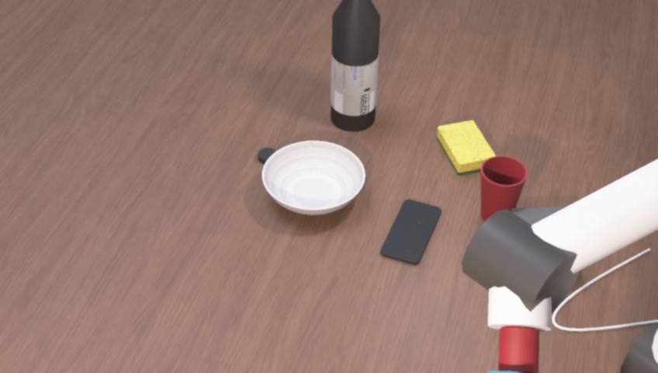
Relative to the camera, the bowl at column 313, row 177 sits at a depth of 6.0 feet.
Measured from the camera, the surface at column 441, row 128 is 6.2 feet away.
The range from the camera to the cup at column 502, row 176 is 5.7 feet.
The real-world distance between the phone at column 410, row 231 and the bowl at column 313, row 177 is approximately 0.7 feet.
